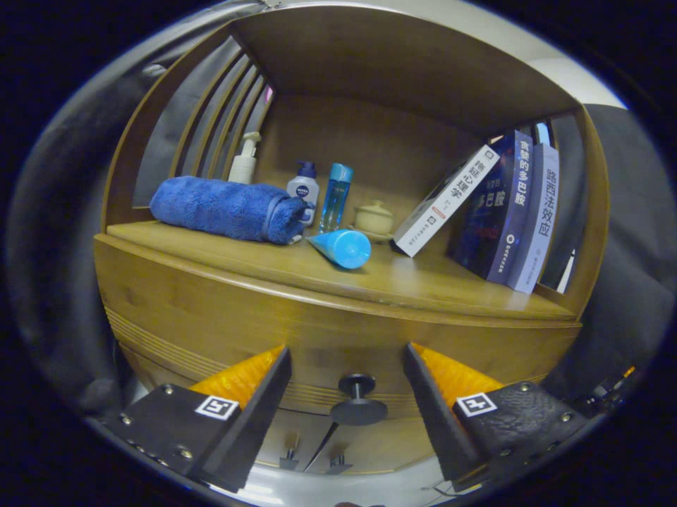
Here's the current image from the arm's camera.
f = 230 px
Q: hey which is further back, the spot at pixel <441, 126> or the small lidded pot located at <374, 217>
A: the spot at pixel <441, 126>
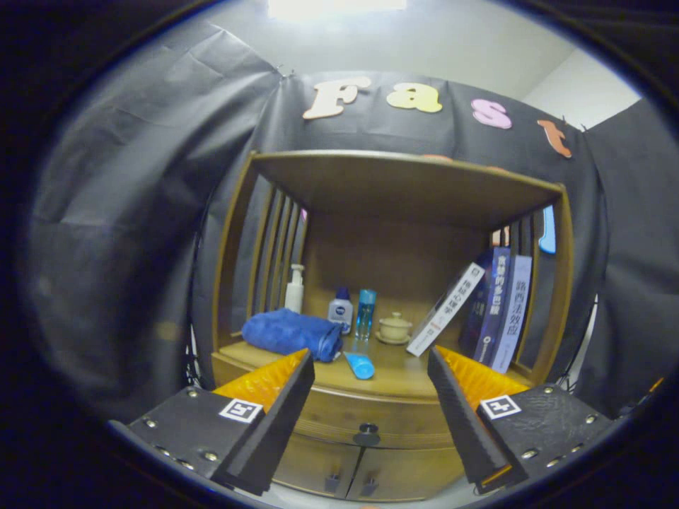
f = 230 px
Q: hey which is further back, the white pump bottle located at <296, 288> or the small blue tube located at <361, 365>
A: the white pump bottle
